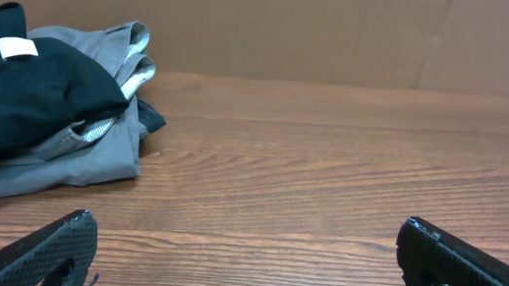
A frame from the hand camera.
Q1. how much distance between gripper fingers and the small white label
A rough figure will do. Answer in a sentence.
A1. I estimate 38 cm.

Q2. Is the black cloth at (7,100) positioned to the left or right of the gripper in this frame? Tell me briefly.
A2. Left, that's it.

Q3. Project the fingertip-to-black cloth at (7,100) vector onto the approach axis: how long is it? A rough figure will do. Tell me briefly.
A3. About 19 cm, forward only.

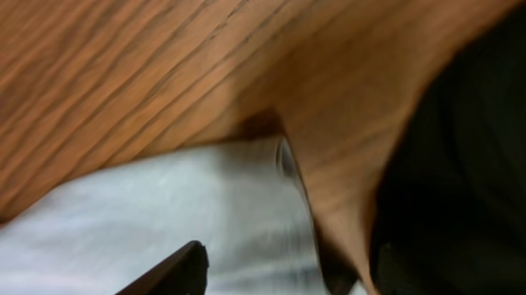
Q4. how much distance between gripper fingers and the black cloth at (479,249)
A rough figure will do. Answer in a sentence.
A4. I estimate 13 cm.

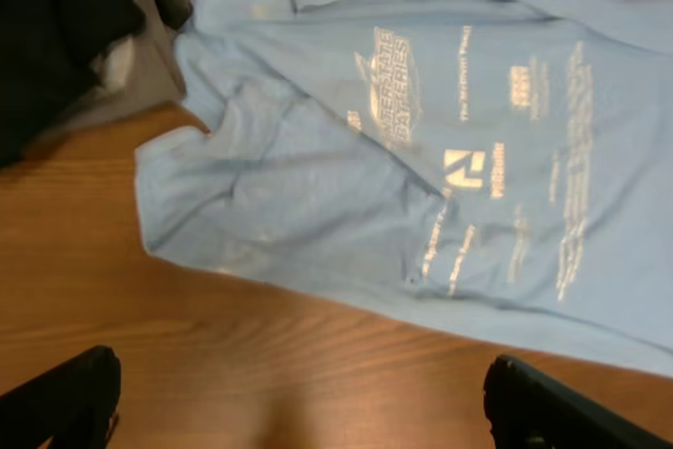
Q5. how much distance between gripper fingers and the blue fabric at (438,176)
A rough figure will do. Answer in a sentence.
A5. I estimate 36 cm.

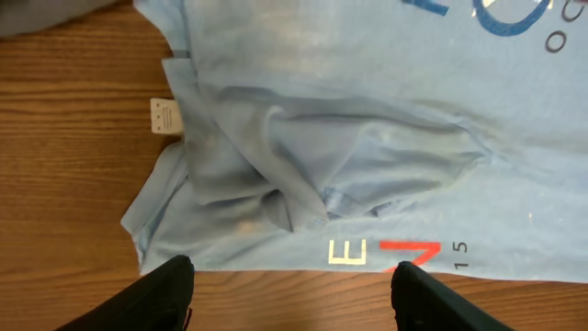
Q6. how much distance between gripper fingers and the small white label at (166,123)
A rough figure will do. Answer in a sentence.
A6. I estimate 17 cm.

